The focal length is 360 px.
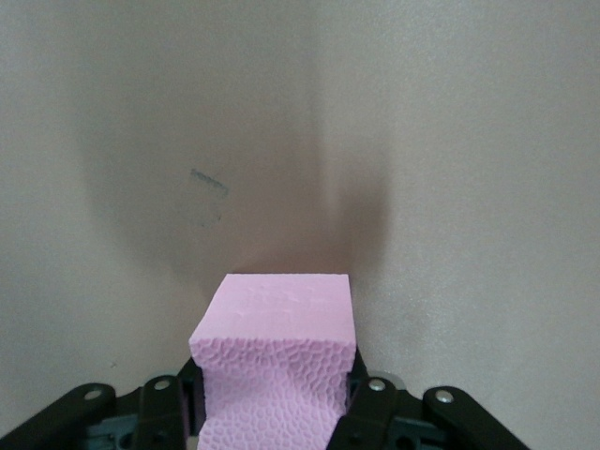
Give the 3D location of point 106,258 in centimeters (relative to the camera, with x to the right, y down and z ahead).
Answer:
(-10.1, 1.5, 18.5)

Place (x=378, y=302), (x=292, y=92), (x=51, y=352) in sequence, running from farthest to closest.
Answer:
(x=51, y=352), (x=378, y=302), (x=292, y=92)

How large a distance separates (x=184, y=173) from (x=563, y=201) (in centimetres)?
17.3

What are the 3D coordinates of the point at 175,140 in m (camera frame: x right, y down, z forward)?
(-0.059, -0.041, 0.168)

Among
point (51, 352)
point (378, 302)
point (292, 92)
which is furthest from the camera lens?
point (51, 352)

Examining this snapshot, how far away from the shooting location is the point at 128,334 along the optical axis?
19.5 centimetres

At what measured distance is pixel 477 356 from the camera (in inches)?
7.12

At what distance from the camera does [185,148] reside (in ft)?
0.55

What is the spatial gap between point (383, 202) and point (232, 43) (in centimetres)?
9.6

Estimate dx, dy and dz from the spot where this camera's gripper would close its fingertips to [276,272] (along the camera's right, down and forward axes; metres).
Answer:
(-0.003, -0.041, 0.015)

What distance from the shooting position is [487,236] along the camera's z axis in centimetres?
16.6

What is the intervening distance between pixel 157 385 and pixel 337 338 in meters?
0.06

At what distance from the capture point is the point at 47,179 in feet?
0.58

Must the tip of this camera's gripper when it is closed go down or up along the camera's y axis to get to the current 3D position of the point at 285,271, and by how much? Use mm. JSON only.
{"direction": "up", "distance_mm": 41}

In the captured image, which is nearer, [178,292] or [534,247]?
[534,247]

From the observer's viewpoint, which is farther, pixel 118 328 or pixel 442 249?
pixel 118 328

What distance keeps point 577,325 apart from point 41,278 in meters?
0.27

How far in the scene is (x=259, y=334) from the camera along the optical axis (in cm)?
12.1

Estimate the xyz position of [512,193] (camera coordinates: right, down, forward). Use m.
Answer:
(0.093, -0.016, 0.161)

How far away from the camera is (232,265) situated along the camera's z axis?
0.591 feet

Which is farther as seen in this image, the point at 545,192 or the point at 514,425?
the point at 514,425

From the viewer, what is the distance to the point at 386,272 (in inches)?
6.87

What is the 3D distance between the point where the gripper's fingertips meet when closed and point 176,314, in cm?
6.3

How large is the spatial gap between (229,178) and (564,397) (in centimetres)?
19.9

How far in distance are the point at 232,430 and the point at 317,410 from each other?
0.100ft

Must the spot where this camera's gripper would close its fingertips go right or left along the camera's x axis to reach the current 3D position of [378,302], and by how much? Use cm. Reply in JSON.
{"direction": "right", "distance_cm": 4.7}

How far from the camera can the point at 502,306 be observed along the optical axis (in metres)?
0.17
